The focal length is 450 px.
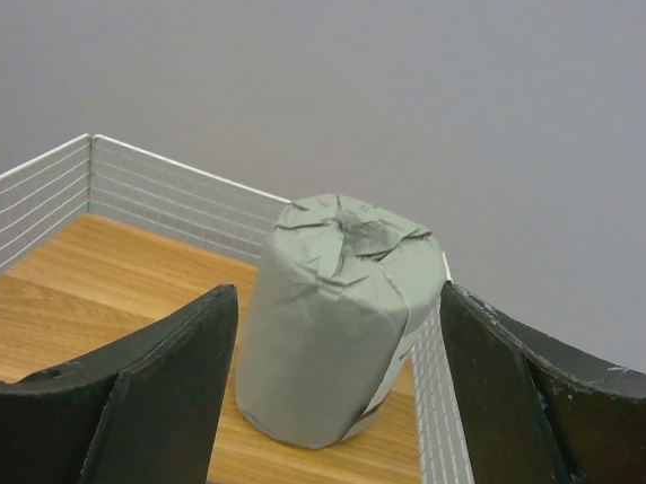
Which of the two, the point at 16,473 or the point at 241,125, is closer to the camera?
the point at 16,473

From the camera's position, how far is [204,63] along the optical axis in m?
0.372

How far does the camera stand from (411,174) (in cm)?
38.3

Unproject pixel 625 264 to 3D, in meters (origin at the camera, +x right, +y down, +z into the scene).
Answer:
(0.273, 0.020, 0.386)

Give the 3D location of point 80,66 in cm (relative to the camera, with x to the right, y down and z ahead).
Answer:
(-21.1, -15.4, 39.2)

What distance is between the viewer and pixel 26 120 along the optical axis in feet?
1.399

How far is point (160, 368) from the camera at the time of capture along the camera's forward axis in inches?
3.45

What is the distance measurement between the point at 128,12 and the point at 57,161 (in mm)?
140

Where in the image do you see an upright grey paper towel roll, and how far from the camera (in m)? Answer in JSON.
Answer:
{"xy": [340, 317], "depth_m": 0.202}

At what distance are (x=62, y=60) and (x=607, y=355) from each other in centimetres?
58.1

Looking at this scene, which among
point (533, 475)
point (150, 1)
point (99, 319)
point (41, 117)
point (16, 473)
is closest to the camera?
point (16, 473)

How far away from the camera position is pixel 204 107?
39.0cm

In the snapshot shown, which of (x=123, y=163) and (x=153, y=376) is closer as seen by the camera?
(x=153, y=376)

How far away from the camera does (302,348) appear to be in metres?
0.215

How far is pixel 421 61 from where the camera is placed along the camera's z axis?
341mm

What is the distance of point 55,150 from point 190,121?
0.379 ft

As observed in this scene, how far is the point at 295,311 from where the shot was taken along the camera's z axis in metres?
0.210

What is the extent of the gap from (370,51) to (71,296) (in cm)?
27.8
